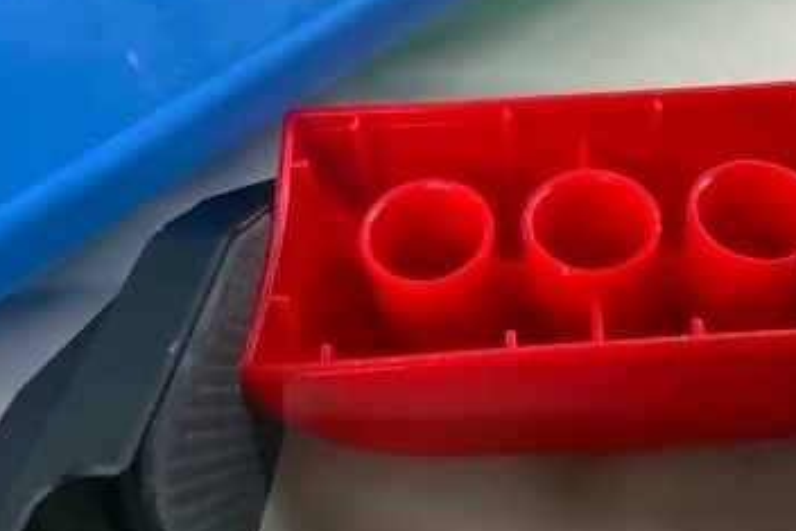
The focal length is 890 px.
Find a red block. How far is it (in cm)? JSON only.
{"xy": [604, 272], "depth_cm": 7.6}
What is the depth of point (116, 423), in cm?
5.9
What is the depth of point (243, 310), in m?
0.074
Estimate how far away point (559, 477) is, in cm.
8.8
